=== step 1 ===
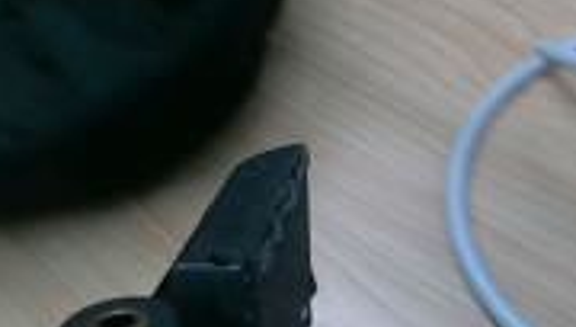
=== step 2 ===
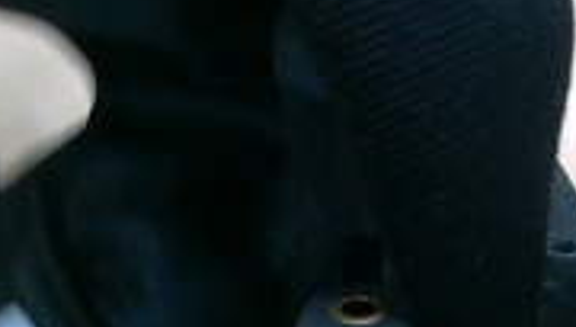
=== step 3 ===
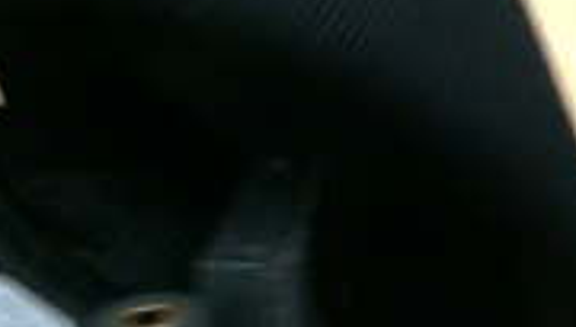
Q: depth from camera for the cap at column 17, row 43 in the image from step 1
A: about 9.8 inches
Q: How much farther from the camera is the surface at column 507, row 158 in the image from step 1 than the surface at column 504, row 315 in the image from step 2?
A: 5.3 inches
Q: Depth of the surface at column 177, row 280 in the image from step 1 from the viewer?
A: about 2.9 inches
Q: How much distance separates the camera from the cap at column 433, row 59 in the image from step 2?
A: about 2.3 inches
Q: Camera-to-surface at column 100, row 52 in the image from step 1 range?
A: about 9.5 inches
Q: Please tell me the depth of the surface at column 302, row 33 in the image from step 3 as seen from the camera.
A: about 2.6 inches
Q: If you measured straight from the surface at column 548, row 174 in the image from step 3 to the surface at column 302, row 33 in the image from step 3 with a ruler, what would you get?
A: about 1.2 inches
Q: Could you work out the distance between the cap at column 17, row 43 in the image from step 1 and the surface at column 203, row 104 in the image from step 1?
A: about 2.9 inches
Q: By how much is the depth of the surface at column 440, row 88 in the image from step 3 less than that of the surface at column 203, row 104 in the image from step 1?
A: 5.9 inches
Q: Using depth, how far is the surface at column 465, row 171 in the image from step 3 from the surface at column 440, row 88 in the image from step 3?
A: about 0.4 inches
